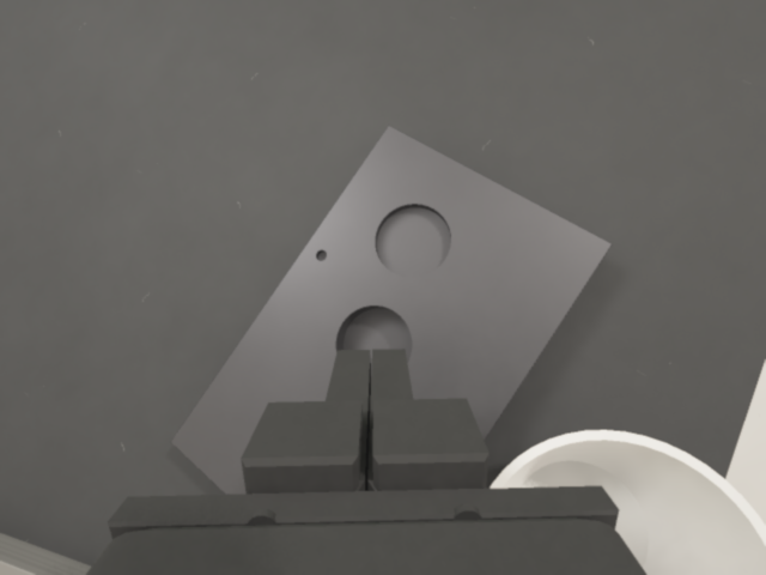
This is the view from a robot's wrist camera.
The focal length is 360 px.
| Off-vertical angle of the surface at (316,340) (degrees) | 90° |
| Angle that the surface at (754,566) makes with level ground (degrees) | 69° |
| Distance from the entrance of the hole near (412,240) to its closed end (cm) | 0.5 centimetres |
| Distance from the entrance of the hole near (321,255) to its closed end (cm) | 0.4 centimetres |
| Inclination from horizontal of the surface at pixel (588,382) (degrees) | 0° |
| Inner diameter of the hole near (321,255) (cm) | 0.6 centimetres |
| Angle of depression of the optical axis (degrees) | 76° |
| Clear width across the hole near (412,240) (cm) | 3.7 centimetres |
